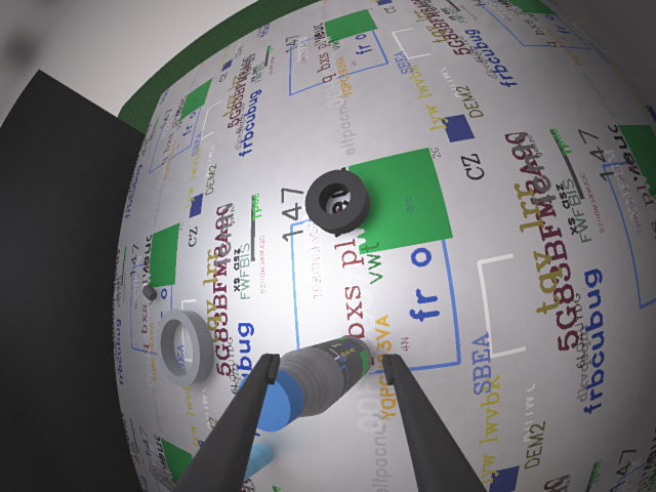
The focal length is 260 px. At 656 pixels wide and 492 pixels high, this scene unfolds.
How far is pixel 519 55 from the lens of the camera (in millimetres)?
213

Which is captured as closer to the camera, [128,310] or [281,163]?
[281,163]

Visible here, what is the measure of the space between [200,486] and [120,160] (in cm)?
97.2

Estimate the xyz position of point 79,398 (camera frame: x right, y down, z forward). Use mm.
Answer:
(-670, 410, 374)

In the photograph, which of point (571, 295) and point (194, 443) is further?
point (194, 443)

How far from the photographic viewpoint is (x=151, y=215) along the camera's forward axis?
0.405 m

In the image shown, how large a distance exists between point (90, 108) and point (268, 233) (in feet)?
2.865

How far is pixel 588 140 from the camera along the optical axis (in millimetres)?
164

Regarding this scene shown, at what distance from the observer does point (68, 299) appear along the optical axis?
43.3 cm

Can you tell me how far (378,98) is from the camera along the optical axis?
0.274 m

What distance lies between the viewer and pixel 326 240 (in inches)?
10.06

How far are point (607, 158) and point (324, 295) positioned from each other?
0.354 m

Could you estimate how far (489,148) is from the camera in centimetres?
21.2

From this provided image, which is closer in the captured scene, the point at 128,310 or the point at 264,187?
the point at 264,187

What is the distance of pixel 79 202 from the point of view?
0.499 meters

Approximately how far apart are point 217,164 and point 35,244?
1.972 feet

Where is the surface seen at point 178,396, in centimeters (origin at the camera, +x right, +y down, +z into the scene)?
(-21.6, 21.7, 28.7)
